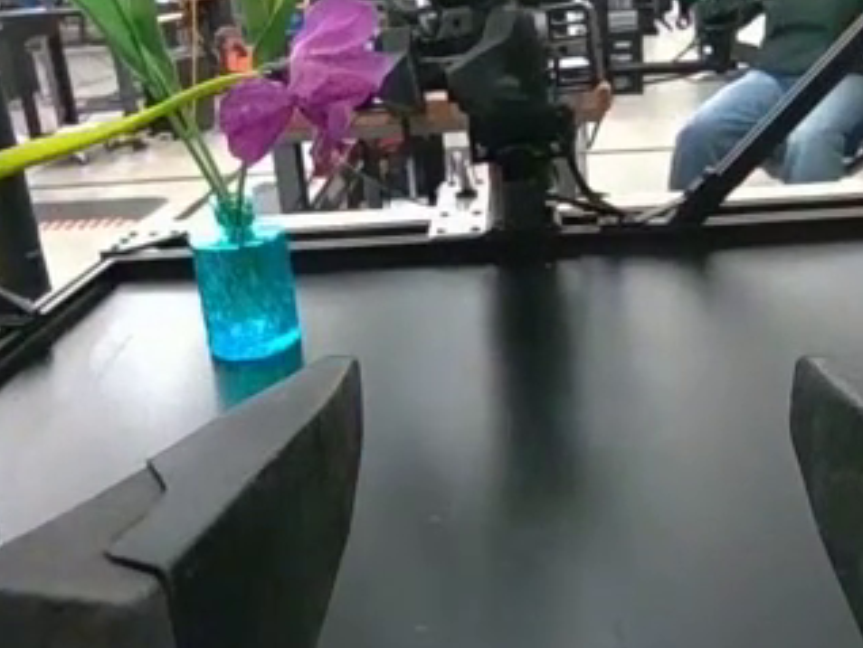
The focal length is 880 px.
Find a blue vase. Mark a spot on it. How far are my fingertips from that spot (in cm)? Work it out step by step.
Where the fingertips would meet: at (589, 403), depth ≈ 11.0 cm
Blue vase: at (245, 286), depth ≈ 58.6 cm
Ahead = object depth − fingertip depth = 58.6 − 11.0 = 47.6 cm
Right of the fingertips ≈ -18.4 cm
Down from the fingertips ≈ 0.5 cm
Total distance = √(ahead² + right² + down²) = √(47.6² + (-18.4)² + 0.5²) = 51.0 cm
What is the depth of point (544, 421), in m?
0.500
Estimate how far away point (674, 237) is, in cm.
77.7
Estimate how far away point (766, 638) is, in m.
0.336
